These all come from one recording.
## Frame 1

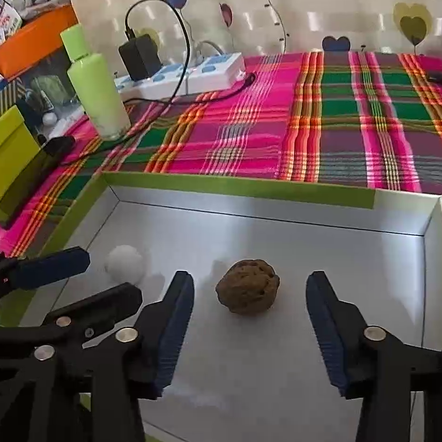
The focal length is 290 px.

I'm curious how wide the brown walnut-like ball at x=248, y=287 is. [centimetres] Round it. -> Measured across, the brown walnut-like ball at x=248, y=287 comes to 3 centimetres.
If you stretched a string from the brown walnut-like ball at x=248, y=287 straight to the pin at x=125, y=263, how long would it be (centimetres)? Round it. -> The distance of the brown walnut-like ball at x=248, y=287 from the pin at x=125, y=263 is about 8 centimetres.
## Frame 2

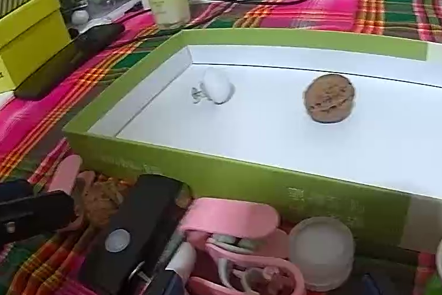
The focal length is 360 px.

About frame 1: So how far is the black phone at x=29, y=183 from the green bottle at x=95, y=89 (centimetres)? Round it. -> The distance separating the black phone at x=29, y=183 and the green bottle at x=95, y=89 is roughly 15 centimetres.
